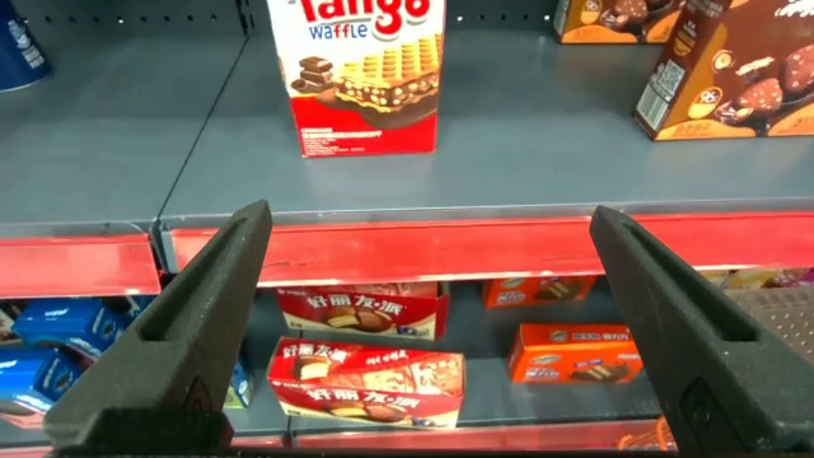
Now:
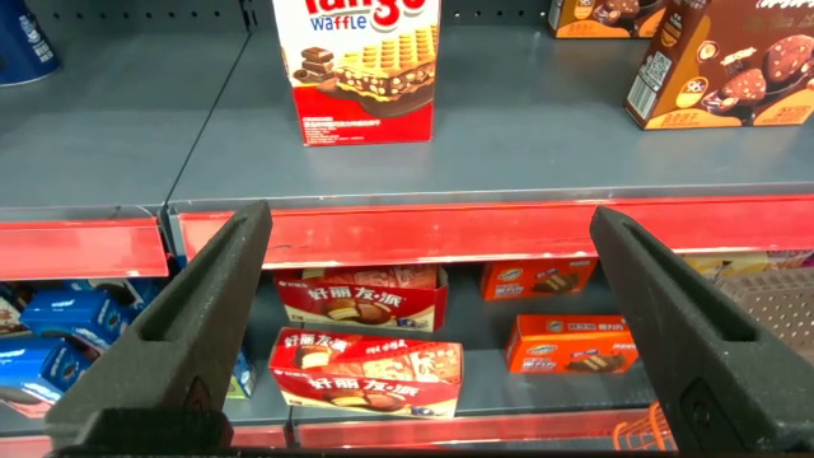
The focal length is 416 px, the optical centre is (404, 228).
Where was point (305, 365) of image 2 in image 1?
[304, 376]
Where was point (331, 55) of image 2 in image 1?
[330, 64]
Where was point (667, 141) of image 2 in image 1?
[678, 153]
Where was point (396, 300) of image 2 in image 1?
[396, 308]
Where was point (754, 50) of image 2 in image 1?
[771, 59]
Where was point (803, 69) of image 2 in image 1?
out of view
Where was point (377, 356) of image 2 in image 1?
[377, 367]
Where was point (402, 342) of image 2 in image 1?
[403, 353]
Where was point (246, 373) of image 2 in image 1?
[243, 383]
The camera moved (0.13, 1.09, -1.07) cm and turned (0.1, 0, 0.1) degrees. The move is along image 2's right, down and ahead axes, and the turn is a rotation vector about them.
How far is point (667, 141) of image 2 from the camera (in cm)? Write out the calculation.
In image 1: (678, 153)
Lens distortion: small
Corrected for the turn = (678, 153) rotated by (-0.1, 0, -0.1) degrees = (678, 153)
Disparity in y = 153 - 141 = 12 px
Pixels from centre = 153 - 228 = -75 px
Depth = (focal length · move down - pixels from centre · move ahead) / disparity = (416 · 1.09 - (-75) · (-1.07)) / 12 = (453.44 - 80.25) / 12 = 373.19 / 12 = 31.1 cm
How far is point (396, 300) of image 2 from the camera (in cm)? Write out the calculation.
In image 1: (396, 308)
Lens distortion: small
Corrected for the turn = (396, 308) rotated by (-0.1, 0, -0.1) degrees = (396, 309)
Disparity in y = 309 - 300 = 9 px, too small to triangulate
Depth by eye ≈ 58.4 cm
